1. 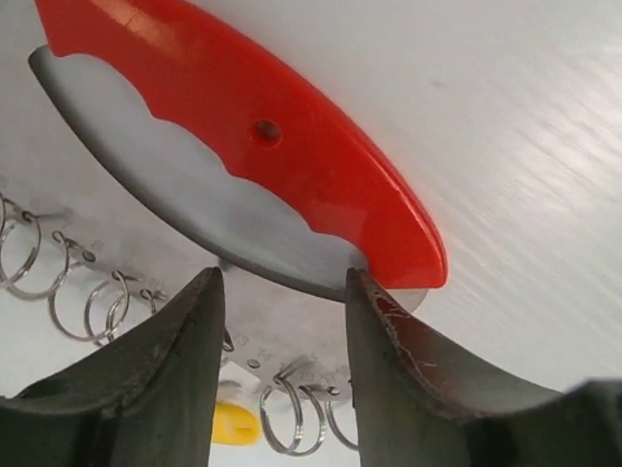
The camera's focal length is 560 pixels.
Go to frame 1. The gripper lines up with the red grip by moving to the left.
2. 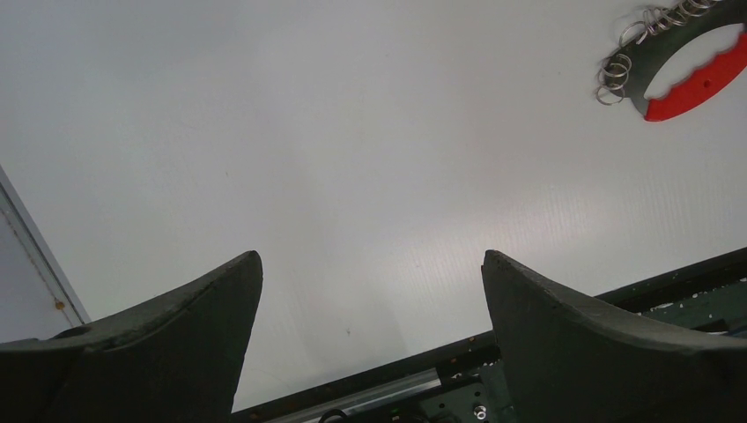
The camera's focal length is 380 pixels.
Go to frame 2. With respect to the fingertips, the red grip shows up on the right side of the frame.
